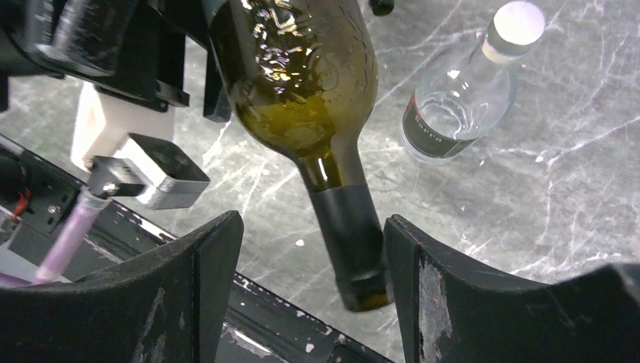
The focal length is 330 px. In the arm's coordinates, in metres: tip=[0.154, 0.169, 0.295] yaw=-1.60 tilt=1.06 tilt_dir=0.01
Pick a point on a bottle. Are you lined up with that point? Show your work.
Bottle: pixel (463, 97)
Going straight down, the gripper lands at: (338, 235)
Offset right in the image: about 0.121 m
Offset up in the image: about 0.120 m
Image right, in the arm's axes = (cos(yaw), sin(yaw)) = (cos(-1.60), sin(-1.60)) = (-0.029, -1.000)
Image up, in the arm's axes = (-sin(yaw), cos(yaw)) = (1.000, -0.029)
Move = offset right * image right + offset up * image up = 0.121 * (-0.029, -1.000) + 0.120 * (1.000, -0.029) = (0.116, -0.124) m
Goal = tip + move = (0.154, 0.169) + (0.116, -0.124) = (0.270, 0.045) m
Distance to move = sqrt(0.116^2 + (-0.124)^2) = 0.170 m
Lined up (within 0.02 m)? 0.170 >= 0.02, so no
